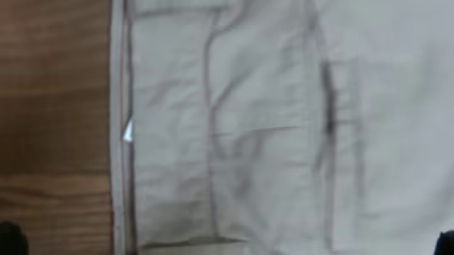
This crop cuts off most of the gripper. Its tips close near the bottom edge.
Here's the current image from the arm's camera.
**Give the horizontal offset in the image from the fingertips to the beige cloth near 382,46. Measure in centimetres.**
Just about 8.4 centimetres right.

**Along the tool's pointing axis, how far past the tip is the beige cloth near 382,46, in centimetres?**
That'd be 15.6 centimetres.

